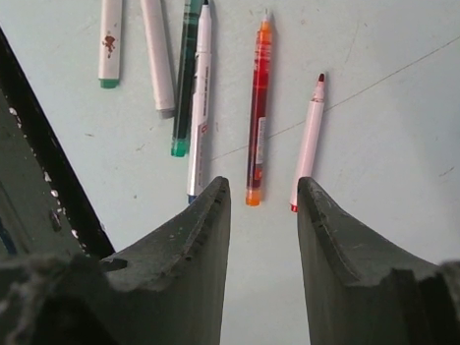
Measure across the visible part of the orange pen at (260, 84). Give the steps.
Physical size ≈ 12.0 cm
Endpoints: (253, 206), (264, 15)
Size in pixels = √((264 − 253)² + (206 − 15)²) = 191 px
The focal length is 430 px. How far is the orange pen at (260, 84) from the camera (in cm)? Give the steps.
Distance = focal length × physical size / size in pixels = 430 × 12.0 / 191 = 27.0 cm
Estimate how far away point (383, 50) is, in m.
0.250
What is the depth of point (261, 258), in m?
0.287
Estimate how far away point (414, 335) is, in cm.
4.6
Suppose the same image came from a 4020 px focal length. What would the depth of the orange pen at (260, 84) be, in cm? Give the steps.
Distance = focal length × physical size / size in pixels = 4020 × 12.0 / 191 = 252.6 cm
